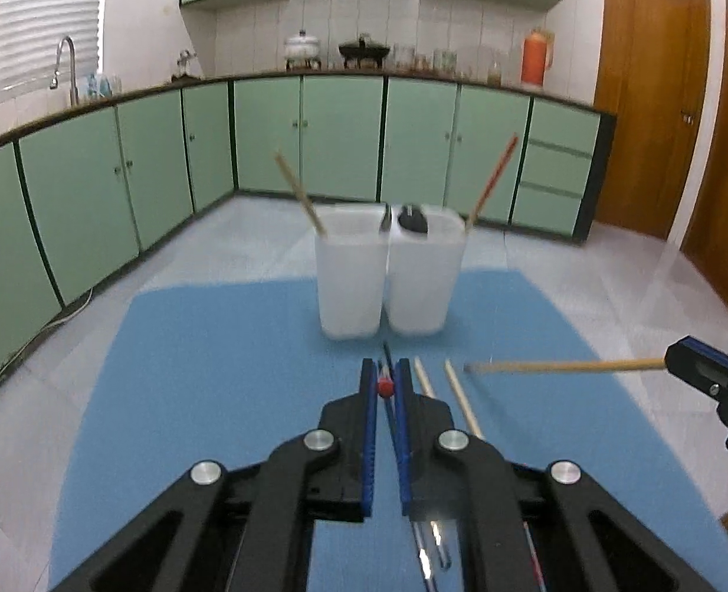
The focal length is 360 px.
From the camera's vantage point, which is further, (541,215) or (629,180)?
(629,180)

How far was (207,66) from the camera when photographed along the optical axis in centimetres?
214.3

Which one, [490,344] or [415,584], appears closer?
[415,584]

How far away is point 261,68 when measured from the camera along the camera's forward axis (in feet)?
7.182

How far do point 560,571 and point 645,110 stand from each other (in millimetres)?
2699

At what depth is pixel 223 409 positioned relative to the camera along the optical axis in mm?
308

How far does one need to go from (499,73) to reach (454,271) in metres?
1.703

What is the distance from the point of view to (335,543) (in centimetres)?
21.3

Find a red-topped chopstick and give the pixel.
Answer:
(492,183)

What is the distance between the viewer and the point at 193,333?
39.0 centimetres

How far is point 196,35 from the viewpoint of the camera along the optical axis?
1902 mm

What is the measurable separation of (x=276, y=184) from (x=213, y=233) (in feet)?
1.825

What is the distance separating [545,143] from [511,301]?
1.487 m

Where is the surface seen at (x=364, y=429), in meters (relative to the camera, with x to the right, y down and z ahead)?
(0.000, 0.034, 0.089)

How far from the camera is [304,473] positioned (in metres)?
0.071

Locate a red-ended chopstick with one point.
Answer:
(384, 387)

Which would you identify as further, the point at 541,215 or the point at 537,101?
the point at 541,215

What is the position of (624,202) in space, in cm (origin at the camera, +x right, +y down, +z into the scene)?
(182.6, -65.1, 200.8)

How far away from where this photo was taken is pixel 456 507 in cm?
6.7

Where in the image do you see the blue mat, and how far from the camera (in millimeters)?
(217,368), 349 millimeters

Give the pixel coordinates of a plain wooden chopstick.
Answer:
[565, 366]
